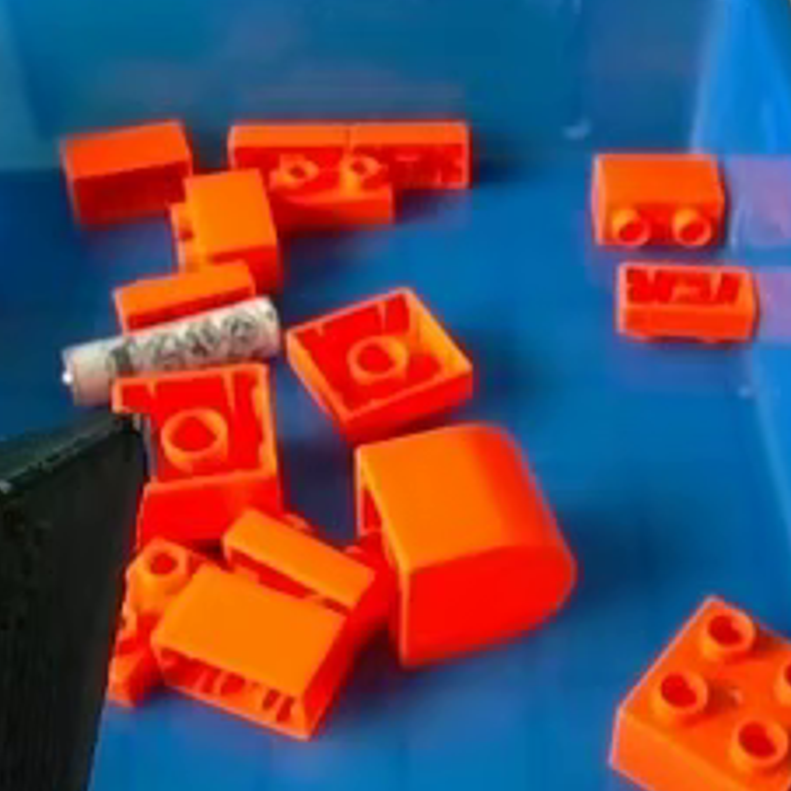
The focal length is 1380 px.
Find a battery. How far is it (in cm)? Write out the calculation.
Position in the image: (173, 344)
Opposite edges: (64, 380), (277, 324)
Span in the image = sqrt((277 - 64)^2 + (380 - 324)^2) = 220 px
Physical span ≈ 4.5 cm
Distance = focal length * physical span / span in the image = 1380 * 4.5 / 220 = 28.2 cm
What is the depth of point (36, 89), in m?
0.341
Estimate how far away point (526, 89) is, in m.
0.350
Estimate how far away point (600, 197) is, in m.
0.332
